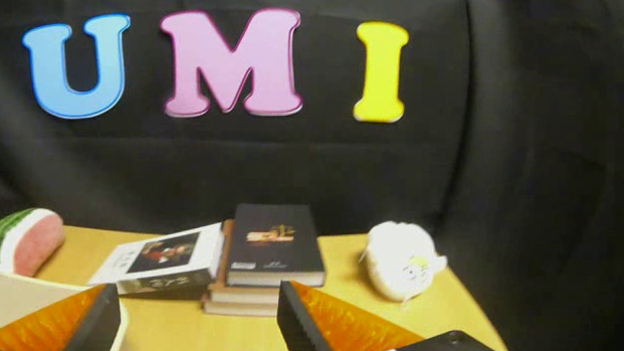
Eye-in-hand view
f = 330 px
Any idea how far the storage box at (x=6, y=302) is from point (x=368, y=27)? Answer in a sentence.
The direct distance between the storage box at (x=6, y=302) and point (x=368, y=27) works out to 104.4 cm.

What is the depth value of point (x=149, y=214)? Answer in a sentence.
In this image, the depth of point (x=149, y=214) is roughly 87.3 cm.

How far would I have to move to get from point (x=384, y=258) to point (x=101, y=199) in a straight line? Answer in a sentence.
Taking depth into account, point (x=384, y=258) and point (x=101, y=199) are 78.4 cm apart.

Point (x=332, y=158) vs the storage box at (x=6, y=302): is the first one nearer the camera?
no

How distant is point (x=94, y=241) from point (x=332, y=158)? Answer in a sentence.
The actual distance between point (x=332, y=158) and point (x=94, y=241) is close to 70.9 cm.

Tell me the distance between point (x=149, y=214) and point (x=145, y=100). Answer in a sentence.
distance from point (x=149, y=214) to point (x=145, y=100) is roughly 38.7 cm

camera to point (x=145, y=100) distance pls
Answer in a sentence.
Measured from the camera, point (x=145, y=100) is 76.4 cm away.

